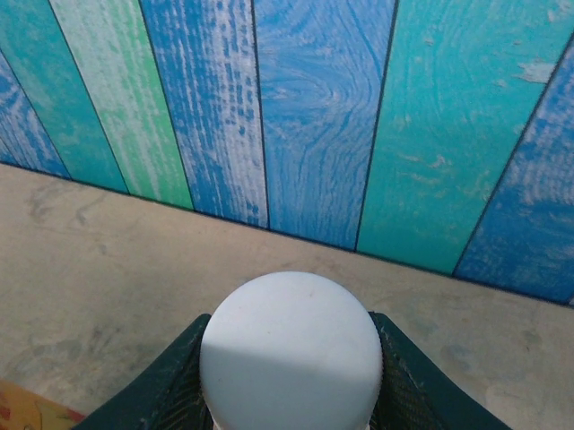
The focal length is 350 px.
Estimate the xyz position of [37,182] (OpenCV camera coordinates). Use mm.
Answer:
(-311, -38, 433)

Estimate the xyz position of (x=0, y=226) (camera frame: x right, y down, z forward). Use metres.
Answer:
(-0.316, 0.015, 0.383)

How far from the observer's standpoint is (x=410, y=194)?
0.965 feet

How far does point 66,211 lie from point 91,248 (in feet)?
0.241

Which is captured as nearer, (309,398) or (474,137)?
(309,398)

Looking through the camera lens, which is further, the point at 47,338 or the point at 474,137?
the point at 47,338

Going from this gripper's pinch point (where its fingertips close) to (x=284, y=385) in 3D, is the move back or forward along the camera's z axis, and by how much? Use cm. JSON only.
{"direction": "back", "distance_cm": 2.5}

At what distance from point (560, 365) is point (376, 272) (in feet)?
0.490

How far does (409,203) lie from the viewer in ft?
0.987

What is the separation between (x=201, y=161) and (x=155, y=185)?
88mm

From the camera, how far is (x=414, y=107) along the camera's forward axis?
244 millimetres

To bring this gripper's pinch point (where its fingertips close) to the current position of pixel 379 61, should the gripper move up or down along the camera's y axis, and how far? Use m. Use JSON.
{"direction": "up", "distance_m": 0.133}

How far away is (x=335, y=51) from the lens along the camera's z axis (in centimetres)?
23.8

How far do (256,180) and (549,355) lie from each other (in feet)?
0.923

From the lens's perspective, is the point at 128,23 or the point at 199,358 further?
the point at 128,23

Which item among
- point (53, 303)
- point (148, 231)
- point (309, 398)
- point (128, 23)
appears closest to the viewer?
point (309, 398)

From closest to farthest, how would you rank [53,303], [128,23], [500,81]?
[500,81] < [128,23] < [53,303]

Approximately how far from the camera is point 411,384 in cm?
6.2

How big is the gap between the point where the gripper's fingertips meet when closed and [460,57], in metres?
0.203

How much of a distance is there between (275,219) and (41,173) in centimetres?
35.3

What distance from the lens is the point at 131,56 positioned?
0.986 ft

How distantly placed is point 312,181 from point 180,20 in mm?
167

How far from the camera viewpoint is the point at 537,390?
24.9cm

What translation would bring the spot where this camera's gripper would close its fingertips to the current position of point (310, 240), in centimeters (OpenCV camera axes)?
(2.4, -0.3, 28.2)

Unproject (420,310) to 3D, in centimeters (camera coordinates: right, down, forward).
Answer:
(11.2, 8.2, 29.5)

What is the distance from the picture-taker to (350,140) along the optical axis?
0.280 m

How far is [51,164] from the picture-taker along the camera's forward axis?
458mm
